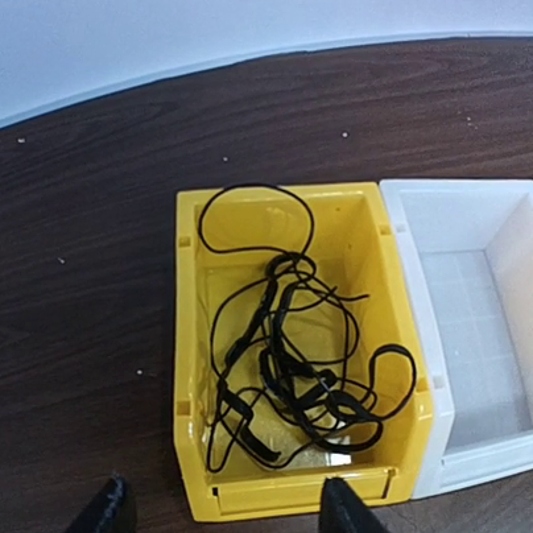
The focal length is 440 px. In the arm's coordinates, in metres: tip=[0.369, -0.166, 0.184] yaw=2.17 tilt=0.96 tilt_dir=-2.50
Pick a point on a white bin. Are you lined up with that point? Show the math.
White bin: at (517, 371)
Where the gripper would land if it went straight down: (240, 505)
Gap right in the image ≈ 0.200 m
Gap up in the image ≈ 0.073 m
Image right, in the arm's axes = (cos(yaw), sin(yaw)) = (cos(2.17), sin(2.17)) = (-0.564, 0.826)
Image up, in the arm's axes = (-sin(yaw), cos(yaw)) = (-0.826, -0.564)
Move = gap right * image right + gap up * image up = 0.200 * (-0.564, 0.826) + 0.073 * (-0.826, -0.564) = (-0.173, 0.124) m
Goal = tip + move = (0.369, -0.166) + (-0.173, 0.124) = (0.196, -0.042) m
Distance to move = sqrt((-0.173)^2 + 0.124^2) = 0.213 m
Lined up (within 0.02 m)? 0.213 >= 0.02, so no
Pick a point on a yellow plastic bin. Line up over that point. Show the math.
Yellow plastic bin: at (352, 250)
Where the gripper would land if it went straight down: (240, 505)
Gap right in the image ≈ 0.073 m
Gap up in the image ≈ 0.149 m
Image right, in the arm's axes = (cos(yaw), sin(yaw)) = (cos(2.17), sin(2.17)) = (-0.564, 0.826)
Image up, in the arm's axes = (-sin(yaw), cos(yaw)) = (-0.826, -0.564)
Move = gap right * image right + gap up * image up = 0.073 * (-0.564, 0.826) + 0.149 * (-0.826, -0.564) = (-0.164, -0.024) m
Goal = tip + move = (0.369, -0.166) + (-0.164, -0.024) = (0.205, -0.190) m
Distance to move = sqrt((-0.164)^2 + (-0.024)^2) = 0.166 m
Lined up before moving (within 0.02 m)? 0.166 >= 0.02, so no
